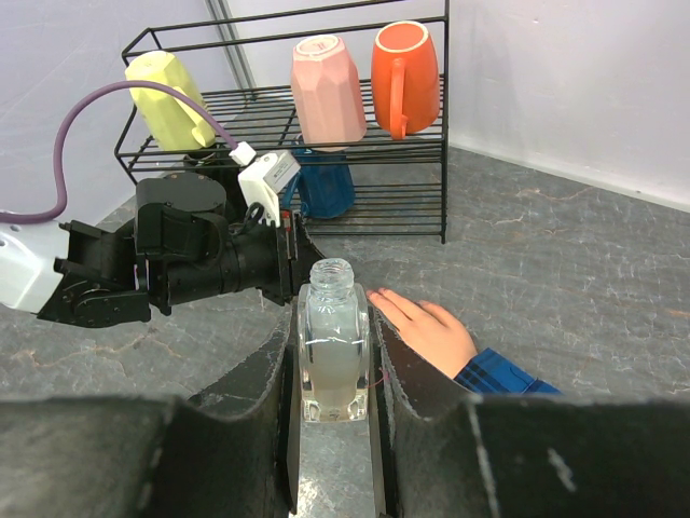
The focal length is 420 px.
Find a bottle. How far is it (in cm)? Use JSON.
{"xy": [331, 304], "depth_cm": 12.2}
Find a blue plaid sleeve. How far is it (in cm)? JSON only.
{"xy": [490, 372], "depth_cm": 40.3}
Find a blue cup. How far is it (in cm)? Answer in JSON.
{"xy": [325, 186], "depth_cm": 59.0}
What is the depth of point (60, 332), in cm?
59.6
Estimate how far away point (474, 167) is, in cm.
66.5
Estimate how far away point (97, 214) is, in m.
0.806
